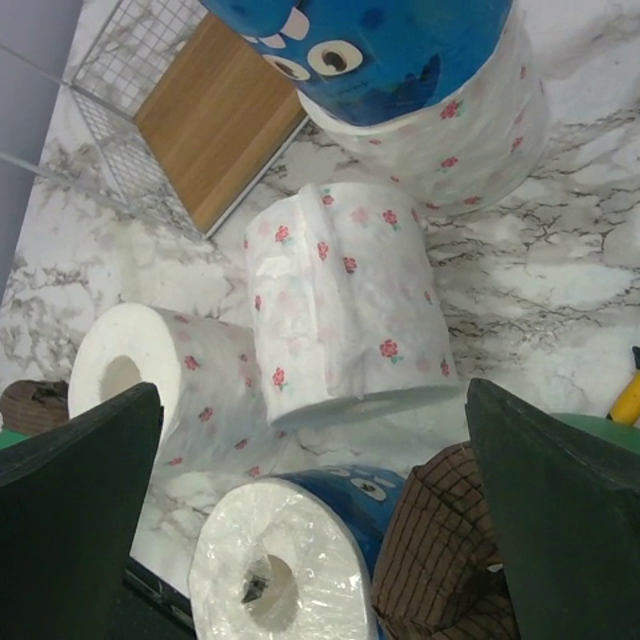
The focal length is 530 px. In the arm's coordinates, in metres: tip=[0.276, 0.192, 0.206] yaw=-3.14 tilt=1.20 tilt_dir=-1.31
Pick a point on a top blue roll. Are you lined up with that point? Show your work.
Top blue roll: at (375, 60)
Where the gripper would land if lowered vertically: (503, 423)
Error right in the picture ~ 0.008 m (measured in the arm's xy plane; from this camera angle, the point appears left of the landing spot)
Error up in the picture ~ 0.129 m
Picture right, in the arm's axes = (cos(yaw), sin(yaw)) = (cos(-3.14), sin(-3.14)) = (-1.000, -0.002)
Picture up, in the arm's axes = (-sin(yaw), cos(yaw)) = (0.002, -1.000)
Move = error right * picture right + error up * picture up = 0.008 * (-1.000, -0.002) + 0.129 * (0.002, -1.000) = (-0.008, -0.129) m
Target = tip + move = (0.276, 0.192) + (-0.008, -0.129) = (0.268, 0.063) m
Distance to move = sqrt((-0.008)**2 + (-0.129)**2) = 0.129 m
Lined up (within 0.02 m)? 0.129 >= 0.02, so no
